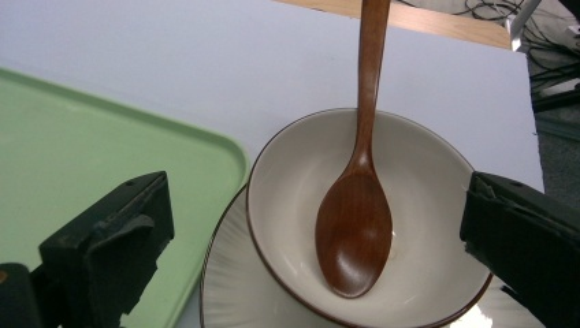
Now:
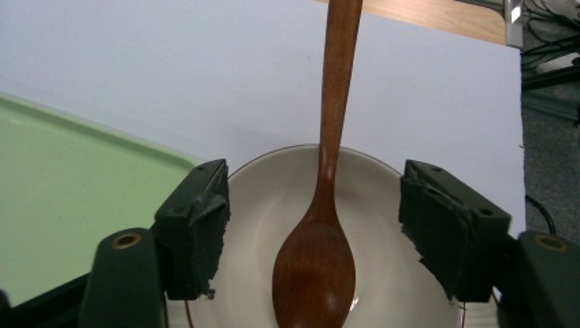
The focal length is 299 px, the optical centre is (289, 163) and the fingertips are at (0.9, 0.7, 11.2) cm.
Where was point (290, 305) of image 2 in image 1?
[332, 253]
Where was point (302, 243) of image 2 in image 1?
[342, 197]
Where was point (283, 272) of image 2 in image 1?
[325, 224]
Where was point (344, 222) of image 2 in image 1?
[381, 177]
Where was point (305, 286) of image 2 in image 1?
[345, 238]
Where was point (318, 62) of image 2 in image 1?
[343, 61]
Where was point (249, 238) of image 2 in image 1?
[290, 198]
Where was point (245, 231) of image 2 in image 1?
[286, 192]
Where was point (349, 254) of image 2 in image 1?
[386, 206]
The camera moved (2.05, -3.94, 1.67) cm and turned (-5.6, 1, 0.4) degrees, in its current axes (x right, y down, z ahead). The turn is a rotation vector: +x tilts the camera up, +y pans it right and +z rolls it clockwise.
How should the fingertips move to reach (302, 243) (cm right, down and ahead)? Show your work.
Match in image 1: (342, 197)
Lens distortion: small
With the camera's turn undone = (342, 197) rotated by (5.6, -1, -0.4) degrees = (336, 167)
Disparity in y = 167 - 243 = -76 px
Pixels from centre = 167 - 163 = 4 px
Depth = (focal length * move down - pixels from centre * move ahead) / disparity = (299 * (-3.94) - 4 * 1.67) / (-76) = (-1178.06 - 6.68) / (-76) = -1184.74 / (-76) = 15.6 cm
Right of the camera = (x - centre x) * depth / focal length = (302 - 289) * 15.6 / 299 = 0.7 cm
Down from the camera = (y - centre y) * depth / focal length = (243 - 163) * 15.6 / 299 = 4.2 cm
From the fingertips = (right, down, depth) - fingertips = (0.7, 4.2, 15.6) - (0.9, 0.7, 11.2) = (-0.2, 3.5, 4.4) cm
Between the fingers? no
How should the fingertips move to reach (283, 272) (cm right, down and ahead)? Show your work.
Match in image 1: (325, 224)
Lens distortion: small
With the camera's turn undone = (325, 224) rotated by (5.6, -1, -0.4) degrees = (320, 194)
Disparity in y = 194 - 272 = -78 px
Pixels from centre = 194 - 163 = 31 px
Depth = (focal length * move down - pixels from centre * move ahead) / disparity = (299 * (-3.94) - 31 * 1.67) / (-78) = (-1178.06 - 51.77) / (-78) = -1229.83 / (-78) = 15.8 cm
Right of the camera = (x - centre x) * depth / focal length = (283 - 289) * 15.8 / 299 = -0.3 cm
Down from the camera = (y - centre y) * depth / focal length = (272 - 163) * 15.8 / 299 = 5.8 cm
From the fingertips = (right, down, depth) - fingertips = (-0.3, 5.8, 15.8) - (0.9, 0.7, 11.2) = (-1.2, 5.1, 4.6) cm
Between the fingers? no
